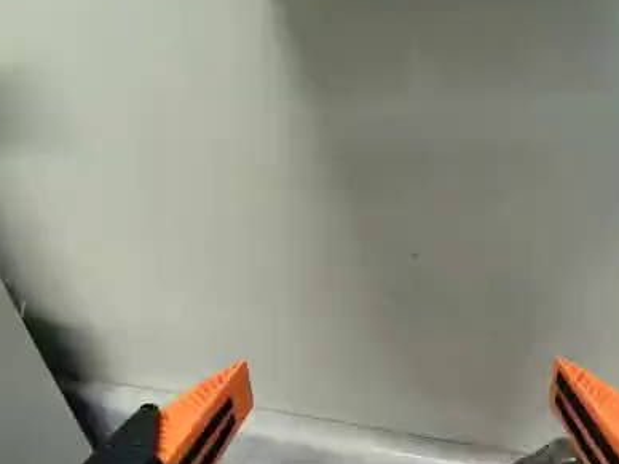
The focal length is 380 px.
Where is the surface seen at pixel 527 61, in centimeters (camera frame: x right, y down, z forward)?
(13.5, -10.7, 22.8)

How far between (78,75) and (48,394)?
1.032 feet

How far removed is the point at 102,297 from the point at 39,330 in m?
0.148

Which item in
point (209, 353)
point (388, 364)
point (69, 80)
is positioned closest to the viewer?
point (388, 364)

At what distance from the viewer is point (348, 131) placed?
0.965 feet

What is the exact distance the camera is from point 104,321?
50.0 centimetres

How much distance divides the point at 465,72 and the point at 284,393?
1.168 ft

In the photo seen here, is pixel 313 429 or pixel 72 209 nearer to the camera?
pixel 313 429

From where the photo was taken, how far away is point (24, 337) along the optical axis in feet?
1.408

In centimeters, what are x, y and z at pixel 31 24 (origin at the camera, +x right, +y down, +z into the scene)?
(-22.4, -16.8, 39.1)

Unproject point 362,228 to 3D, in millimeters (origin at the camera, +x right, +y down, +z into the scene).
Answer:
(44, -3, 314)

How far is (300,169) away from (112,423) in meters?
0.427

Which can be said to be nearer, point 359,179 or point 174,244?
point 359,179

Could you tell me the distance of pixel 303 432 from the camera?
40.3 cm

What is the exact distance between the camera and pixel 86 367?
552 mm

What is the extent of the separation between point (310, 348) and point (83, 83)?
30.2cm

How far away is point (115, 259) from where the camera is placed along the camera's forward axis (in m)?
0.452

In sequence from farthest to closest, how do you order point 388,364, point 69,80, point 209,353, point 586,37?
point 209,353 > point 69,80 > point 388,364 > point 586,37

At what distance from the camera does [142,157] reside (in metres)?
0.387

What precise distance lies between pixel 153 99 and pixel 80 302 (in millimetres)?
275

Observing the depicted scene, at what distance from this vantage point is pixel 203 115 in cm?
34.5

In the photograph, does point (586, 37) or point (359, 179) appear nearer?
point (586, 37)

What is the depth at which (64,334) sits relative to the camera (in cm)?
54.3
